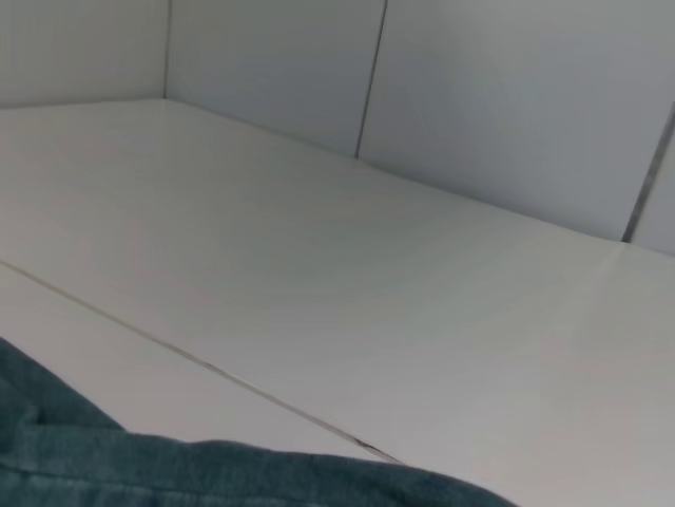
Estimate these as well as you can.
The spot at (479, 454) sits 37.6 centimetres from the camera.
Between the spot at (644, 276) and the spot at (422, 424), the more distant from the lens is the spot at (644, 276).
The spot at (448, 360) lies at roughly 47.2 centimetres from the camera.
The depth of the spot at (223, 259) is 56.4 centimetres.
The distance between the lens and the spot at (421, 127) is 89.2 centimetres.
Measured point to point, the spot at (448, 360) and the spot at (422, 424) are 8.7 centimetres apart.
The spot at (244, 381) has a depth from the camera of 39.9 centimetres.
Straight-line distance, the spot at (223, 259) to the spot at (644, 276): 48.5 centimetres.
